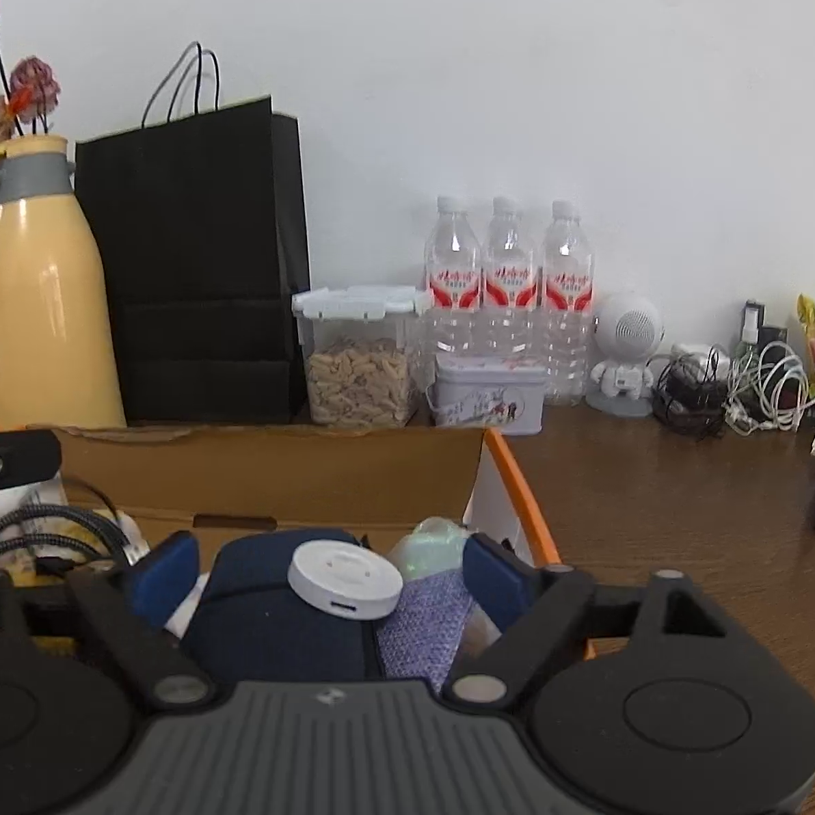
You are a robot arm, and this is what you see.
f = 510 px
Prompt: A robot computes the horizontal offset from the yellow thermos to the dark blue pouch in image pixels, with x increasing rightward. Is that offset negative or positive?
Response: Positive

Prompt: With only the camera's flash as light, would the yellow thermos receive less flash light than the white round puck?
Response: Yes

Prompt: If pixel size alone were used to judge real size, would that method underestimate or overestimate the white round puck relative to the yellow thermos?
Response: Overestimate

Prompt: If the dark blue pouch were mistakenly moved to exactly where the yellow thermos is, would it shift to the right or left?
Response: Left

